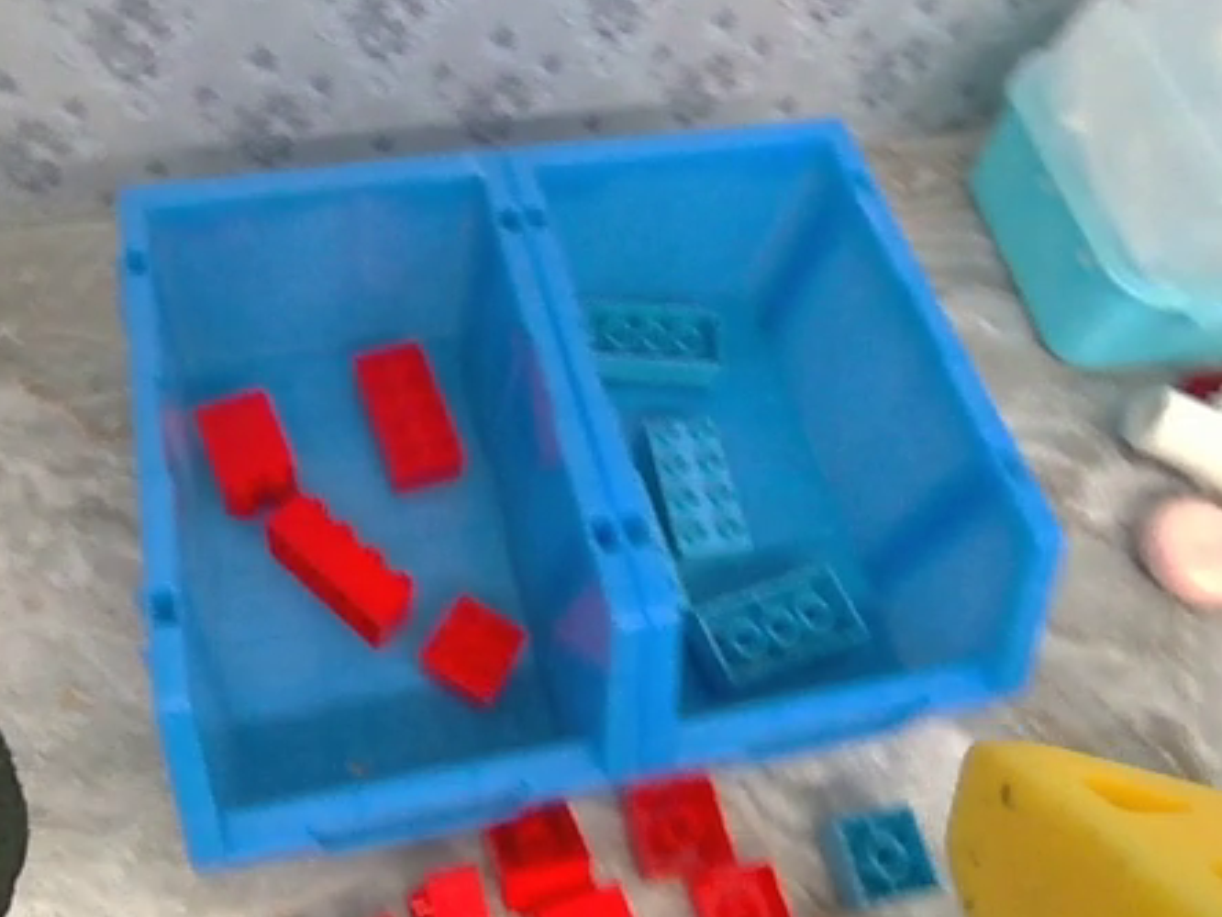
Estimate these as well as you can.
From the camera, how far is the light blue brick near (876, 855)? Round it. 40 centimeters.
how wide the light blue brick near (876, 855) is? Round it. 4 centimeters.
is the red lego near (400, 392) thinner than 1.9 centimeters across Nope.
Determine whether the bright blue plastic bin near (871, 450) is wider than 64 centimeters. Nope.
